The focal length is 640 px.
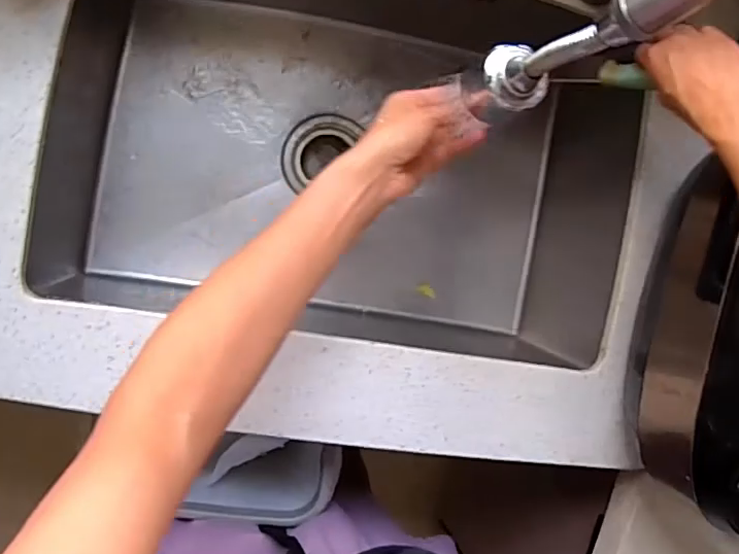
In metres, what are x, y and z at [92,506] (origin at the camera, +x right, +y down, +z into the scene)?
(-0.118, 0.094, 0.237)

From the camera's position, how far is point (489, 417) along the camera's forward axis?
0.578m

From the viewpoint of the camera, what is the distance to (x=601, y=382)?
59.5 cm

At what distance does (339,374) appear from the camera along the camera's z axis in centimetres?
54.7

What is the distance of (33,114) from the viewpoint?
1.555 ft

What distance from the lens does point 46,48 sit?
1.546 feet

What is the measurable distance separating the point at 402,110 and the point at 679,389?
0.306m

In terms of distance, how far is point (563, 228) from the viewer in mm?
812

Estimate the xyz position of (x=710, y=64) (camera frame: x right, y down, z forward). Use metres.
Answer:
(0.238, -0.159, 0.386)

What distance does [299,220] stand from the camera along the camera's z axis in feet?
1.339

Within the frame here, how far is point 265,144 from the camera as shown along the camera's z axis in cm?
74.0

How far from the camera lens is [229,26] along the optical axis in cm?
71.4

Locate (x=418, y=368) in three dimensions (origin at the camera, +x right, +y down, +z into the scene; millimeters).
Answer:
(44, 81, 558)

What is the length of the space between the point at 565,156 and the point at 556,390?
0.355 m
